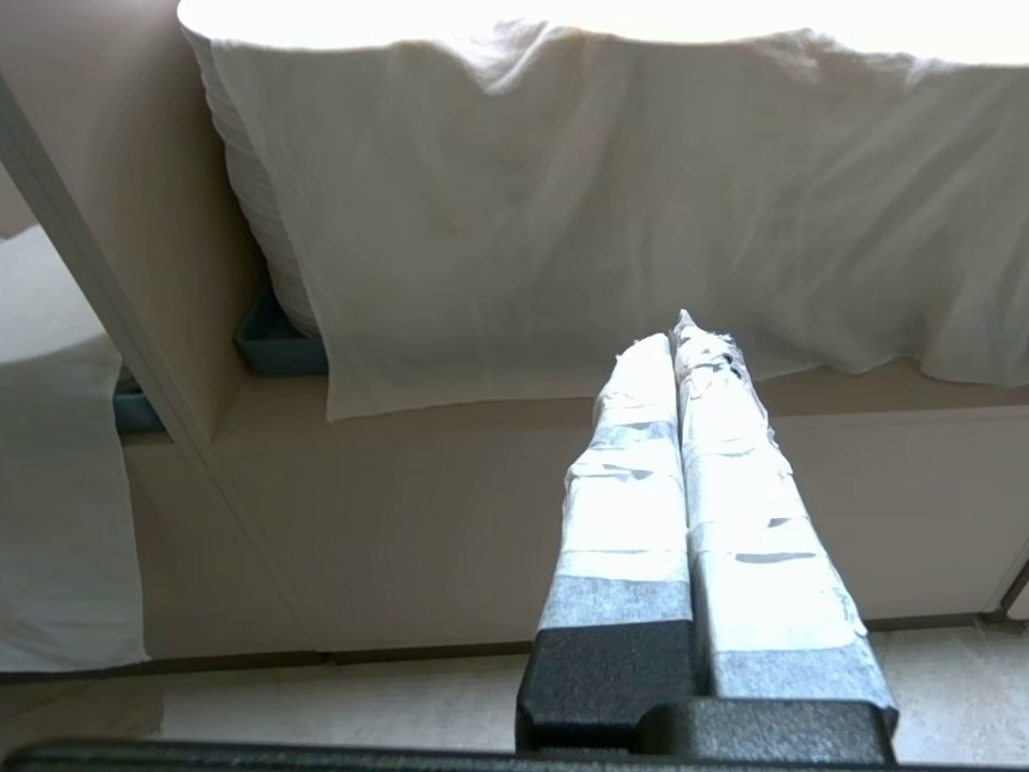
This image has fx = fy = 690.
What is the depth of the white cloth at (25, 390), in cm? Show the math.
Actual size ~ 42.5 cm
Edge pixels: (19, 236), (37, 670)
Apparent size = sqrt((37 - 19)**2 + (670 - 236)**2) = 434 px
Depth = focal length * actual size / apparent size = 690 * 42.5 / 434 = 67.6 cm
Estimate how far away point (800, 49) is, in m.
0.495
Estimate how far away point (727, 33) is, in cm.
48.7
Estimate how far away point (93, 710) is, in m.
0.816
